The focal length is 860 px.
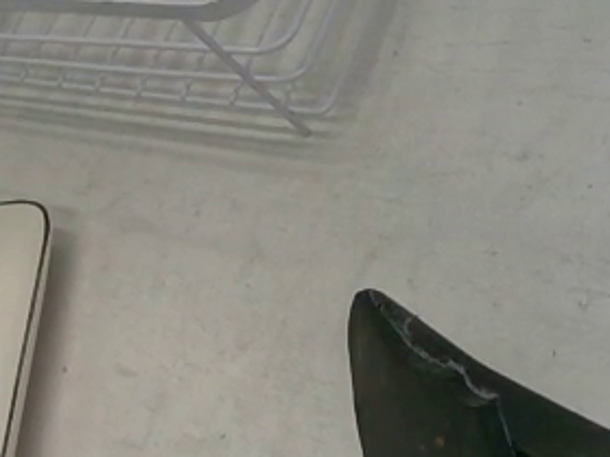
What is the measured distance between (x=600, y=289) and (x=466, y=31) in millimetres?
137

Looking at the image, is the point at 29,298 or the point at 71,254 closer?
the point at 29,298

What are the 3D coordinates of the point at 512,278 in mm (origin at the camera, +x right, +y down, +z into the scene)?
(79, 19, 341)

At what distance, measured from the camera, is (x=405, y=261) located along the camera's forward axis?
362 mm

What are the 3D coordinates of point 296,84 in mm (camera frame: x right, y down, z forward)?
(-5, -71, 425)

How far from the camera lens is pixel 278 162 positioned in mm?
410

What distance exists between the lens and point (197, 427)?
1.202 feet

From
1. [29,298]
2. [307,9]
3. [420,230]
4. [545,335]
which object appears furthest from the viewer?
[307,9]

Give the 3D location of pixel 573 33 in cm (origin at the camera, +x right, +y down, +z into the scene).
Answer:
(11.3, -8.3, 37.6)

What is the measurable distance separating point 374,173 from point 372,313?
0.823 feet

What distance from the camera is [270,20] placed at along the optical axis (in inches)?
17.78

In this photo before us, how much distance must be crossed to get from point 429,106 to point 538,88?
1.82 inches

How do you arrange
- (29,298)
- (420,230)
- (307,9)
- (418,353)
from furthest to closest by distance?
(307,9) > (29,298) > (420,230) > (418,353)

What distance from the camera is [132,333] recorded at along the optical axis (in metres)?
0.401

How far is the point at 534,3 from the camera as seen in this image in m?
0.390

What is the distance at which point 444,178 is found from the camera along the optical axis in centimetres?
37.1

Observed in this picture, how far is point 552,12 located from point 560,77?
3.5cm

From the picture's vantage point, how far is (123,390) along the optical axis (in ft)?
1.280

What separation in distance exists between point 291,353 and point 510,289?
0.303 feet

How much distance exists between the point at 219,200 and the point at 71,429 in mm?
129

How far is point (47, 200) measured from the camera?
0.464 meters

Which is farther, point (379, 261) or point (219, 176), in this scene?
point (219, 176)
